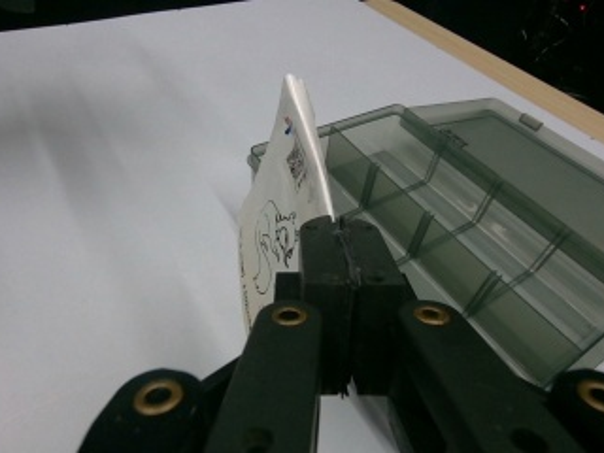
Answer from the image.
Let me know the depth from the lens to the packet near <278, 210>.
13.0 cm.
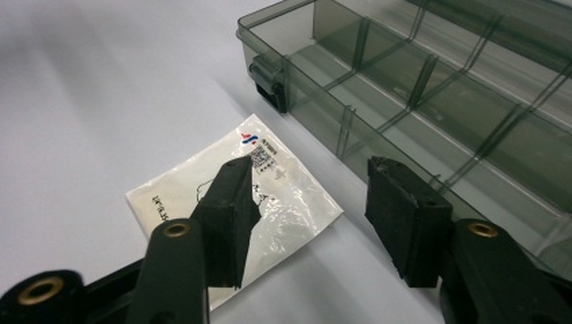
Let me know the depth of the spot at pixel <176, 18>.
25.9 cm.
